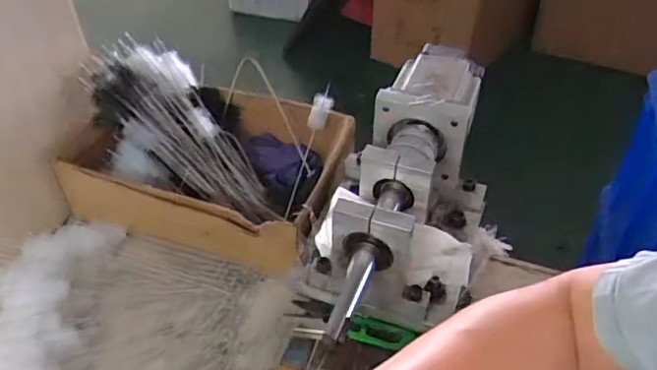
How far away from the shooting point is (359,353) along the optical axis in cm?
48.8

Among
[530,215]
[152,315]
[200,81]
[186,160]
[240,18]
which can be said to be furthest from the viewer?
[240,18]

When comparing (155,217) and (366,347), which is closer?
(366,347)

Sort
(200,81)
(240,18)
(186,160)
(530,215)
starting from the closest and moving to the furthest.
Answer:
1. (186,160)
2. (200,81)
3. (530,215)
4. (240,18)

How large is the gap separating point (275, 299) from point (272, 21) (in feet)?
7.562

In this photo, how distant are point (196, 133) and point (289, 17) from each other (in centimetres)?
215.3

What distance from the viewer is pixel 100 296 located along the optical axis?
0.550 m

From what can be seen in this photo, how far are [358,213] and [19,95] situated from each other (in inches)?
15.02

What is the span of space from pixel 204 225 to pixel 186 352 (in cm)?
12.1

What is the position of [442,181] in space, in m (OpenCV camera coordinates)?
(0.110, -0.003, 0.561)

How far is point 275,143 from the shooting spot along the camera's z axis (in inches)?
27.39

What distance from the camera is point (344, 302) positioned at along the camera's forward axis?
16.06 inches

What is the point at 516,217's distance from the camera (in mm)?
2178

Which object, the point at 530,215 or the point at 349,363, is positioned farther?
the point at 530,215

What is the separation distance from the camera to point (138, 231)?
633 millimetres

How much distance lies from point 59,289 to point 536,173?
194.4cm

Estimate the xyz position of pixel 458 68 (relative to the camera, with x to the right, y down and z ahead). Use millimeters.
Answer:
(131, -117, 585)

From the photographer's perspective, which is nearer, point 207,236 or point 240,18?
point 207,236

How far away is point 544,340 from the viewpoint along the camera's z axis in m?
0.339

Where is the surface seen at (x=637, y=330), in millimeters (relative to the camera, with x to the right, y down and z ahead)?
(164, 77, 308)

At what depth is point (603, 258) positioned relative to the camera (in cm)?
98.8

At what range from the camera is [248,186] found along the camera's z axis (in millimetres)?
640

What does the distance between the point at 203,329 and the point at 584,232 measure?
6.401 feet
